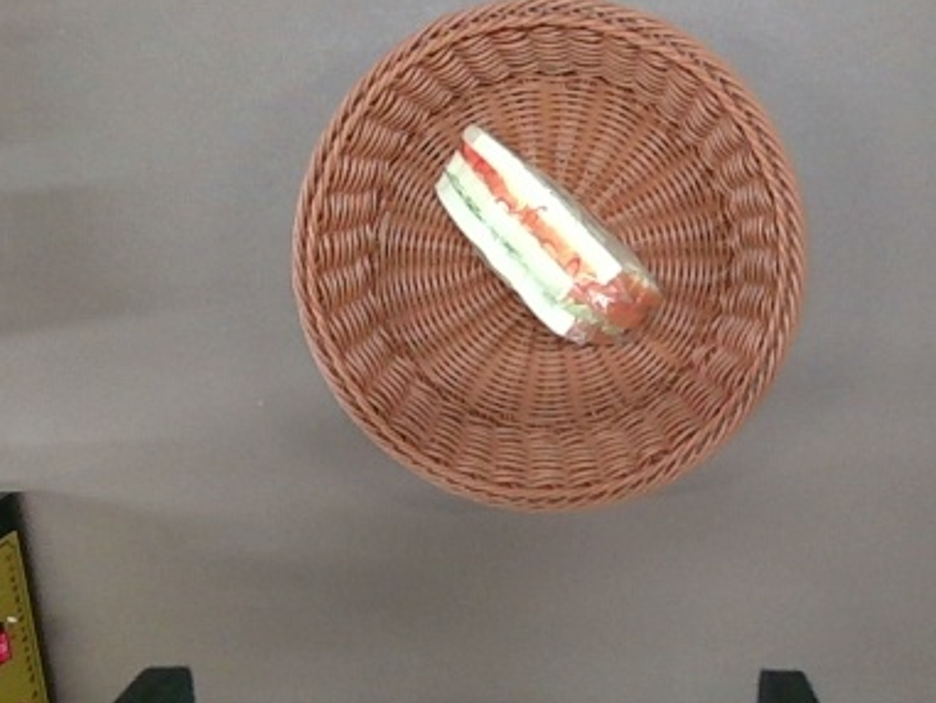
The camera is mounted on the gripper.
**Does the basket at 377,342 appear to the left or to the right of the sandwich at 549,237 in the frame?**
Left.

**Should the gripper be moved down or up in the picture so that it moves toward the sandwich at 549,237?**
Up.

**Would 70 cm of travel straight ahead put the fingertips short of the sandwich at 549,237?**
No.

